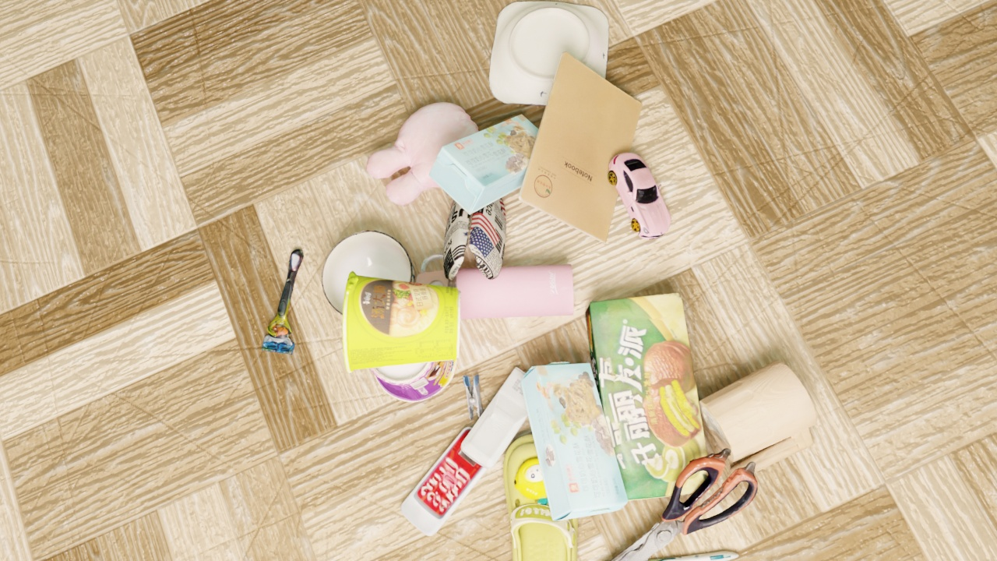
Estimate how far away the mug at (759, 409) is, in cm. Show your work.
Edge pixels: (709, 444), (809, 394)
Real span ≈ 13.1 cm
Span in pixels = √((809 − 709)² + (444 − 394)²) = 112 px
Focal length ≈ 710 px
Depth = focal length × real span / span in pixels = 710 × 13.1 / 112 = 83.0 cm
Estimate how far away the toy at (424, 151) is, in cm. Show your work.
Edge pixels: (468, 114), (387, 197)
Real span ≈ 15.6 cm
Span in pixels = √((468 − 387)² + (197 − 114)²) = 116 px
Depth = focal length × real span / span in pixels = 710 × 15.6 / 116 = 95.5 cm
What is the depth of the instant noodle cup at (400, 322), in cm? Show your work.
Edge pixels: (342, 322), (459, 322)
Real span ≈ 12.9 cm
Span in pixels = 459 − 342 = 117 px
Depth = focal length × real span / span in pixels = 710 × 12.9 / 117 = 78.3 cm
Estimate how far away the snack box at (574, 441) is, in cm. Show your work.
Edge pixels: (555, 363), (591, 516)
Real span ≈ 18.1 cm
Span in pixels = √((591 − 555)² + (516 − 363)²) = 157 px
Depth = focal length × real span / span in pixels = 710 × 18.1 / 157 = 81.9 cm
